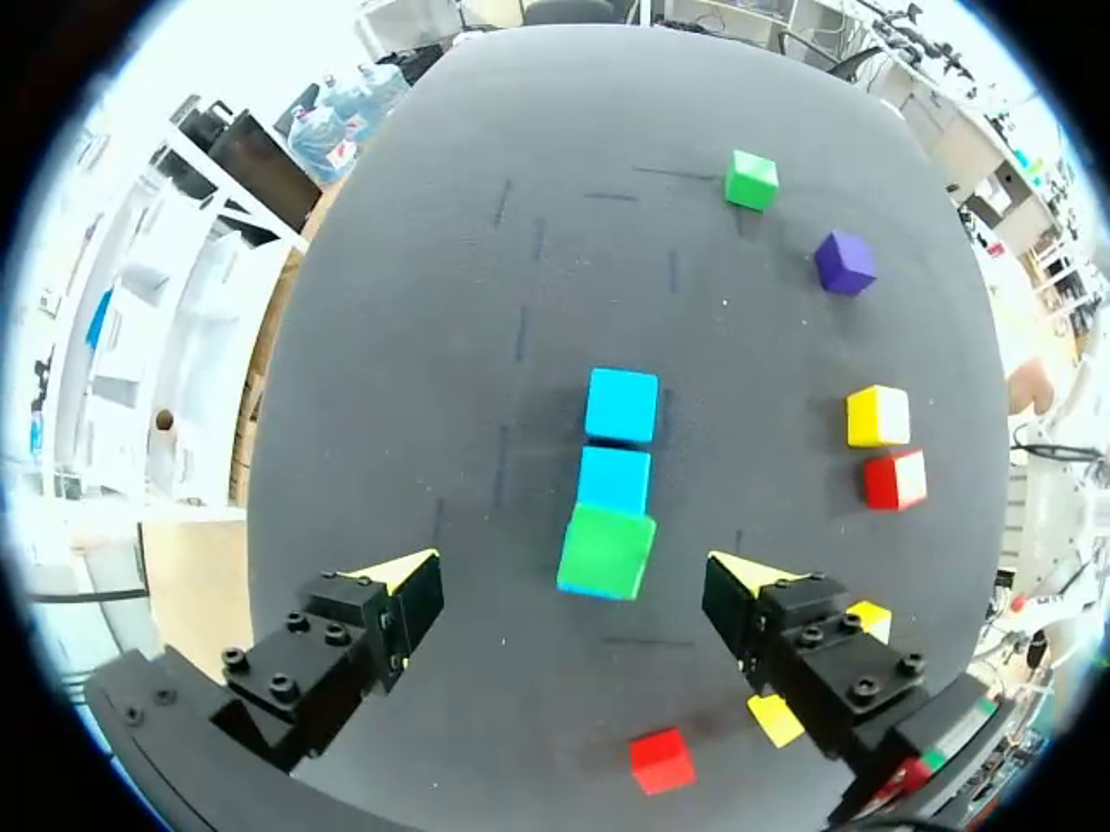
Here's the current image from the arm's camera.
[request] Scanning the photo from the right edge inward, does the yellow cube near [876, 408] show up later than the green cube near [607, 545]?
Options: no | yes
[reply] no
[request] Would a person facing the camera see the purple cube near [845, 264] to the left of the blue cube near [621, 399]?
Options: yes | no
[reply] yes
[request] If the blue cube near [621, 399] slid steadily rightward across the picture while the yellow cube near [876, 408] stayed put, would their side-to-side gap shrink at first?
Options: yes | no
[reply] yes
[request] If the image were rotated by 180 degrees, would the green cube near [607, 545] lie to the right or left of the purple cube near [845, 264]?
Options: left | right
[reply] right
